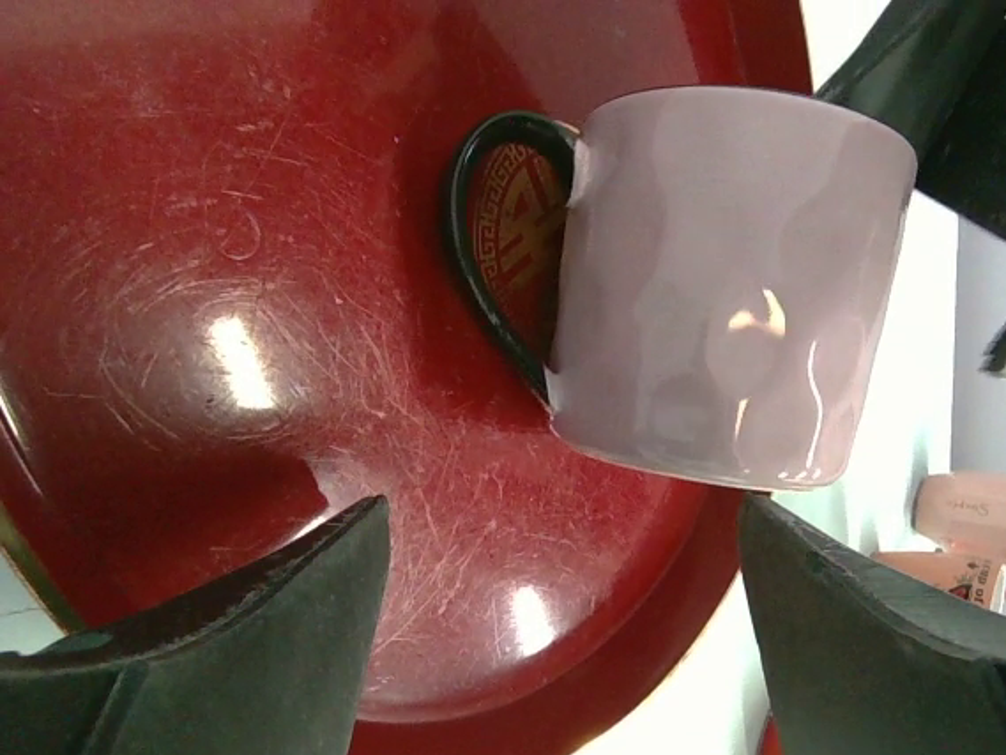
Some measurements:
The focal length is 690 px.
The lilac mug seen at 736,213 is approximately 10.7 cm in width.
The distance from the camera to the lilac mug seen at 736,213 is 14.2 cm.
